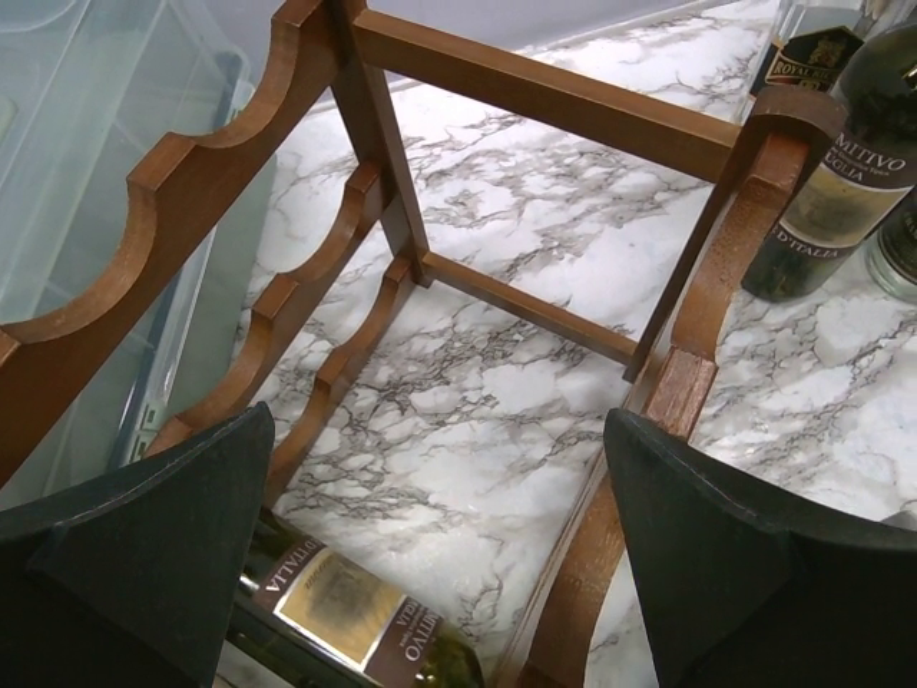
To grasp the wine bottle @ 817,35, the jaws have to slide right.
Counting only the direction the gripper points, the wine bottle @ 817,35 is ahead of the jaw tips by 29.3 centimetres.
